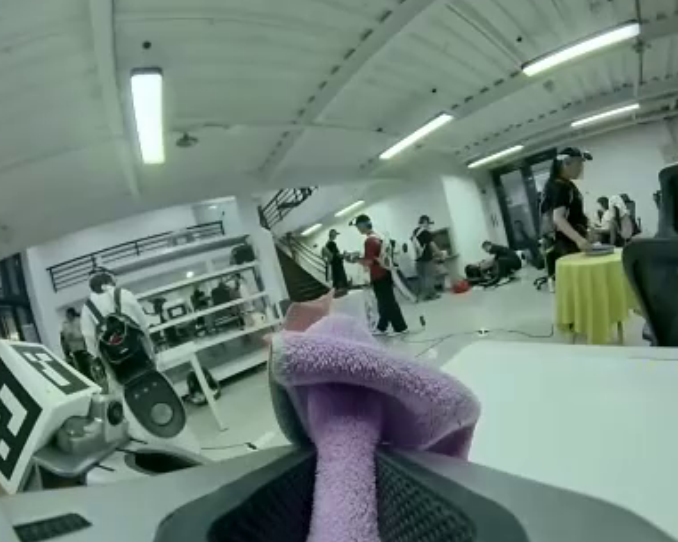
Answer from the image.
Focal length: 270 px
yellow-draped table pixel = x=595, y=299
the cloth at pixel x=347, y=446 depth estimate = 0.09 meters
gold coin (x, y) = can't see any gold coin
